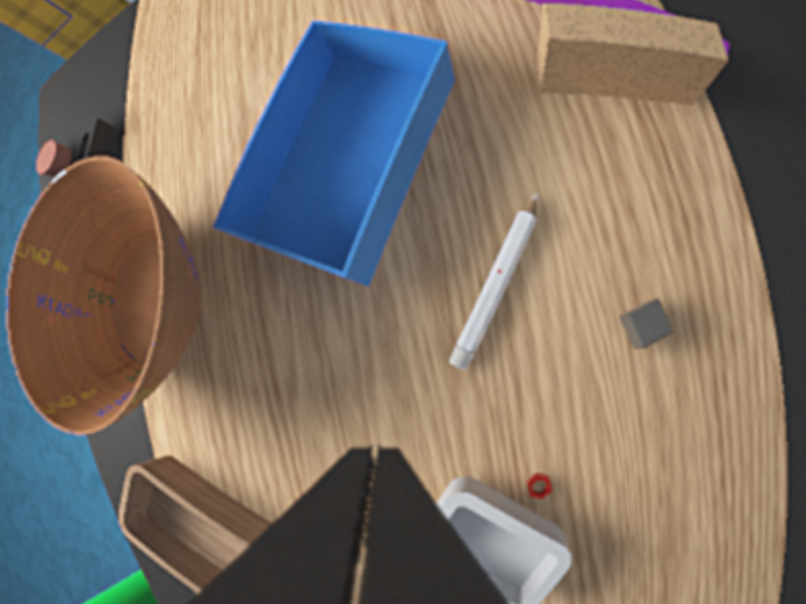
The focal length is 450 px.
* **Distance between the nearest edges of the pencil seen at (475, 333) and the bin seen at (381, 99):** 5.9cm
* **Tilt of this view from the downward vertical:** 13°
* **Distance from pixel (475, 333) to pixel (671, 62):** 18.3cm
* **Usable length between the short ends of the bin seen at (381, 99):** 13.4cm
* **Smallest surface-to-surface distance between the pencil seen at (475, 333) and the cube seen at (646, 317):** 6.3cm
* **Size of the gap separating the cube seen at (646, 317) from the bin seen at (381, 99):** 13.5cm
